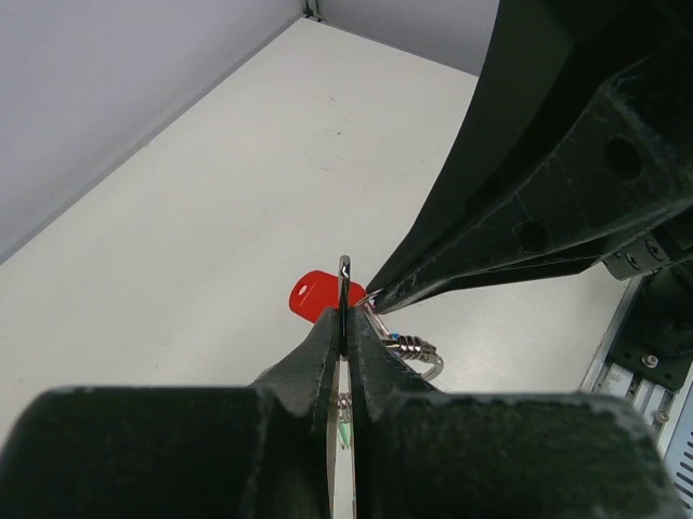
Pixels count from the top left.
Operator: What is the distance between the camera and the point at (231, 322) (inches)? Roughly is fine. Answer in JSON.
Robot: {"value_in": 20}
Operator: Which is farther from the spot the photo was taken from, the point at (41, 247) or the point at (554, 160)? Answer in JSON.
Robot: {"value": "point at (41, 247)"}
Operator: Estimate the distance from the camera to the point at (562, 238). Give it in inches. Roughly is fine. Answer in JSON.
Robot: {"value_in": 4}
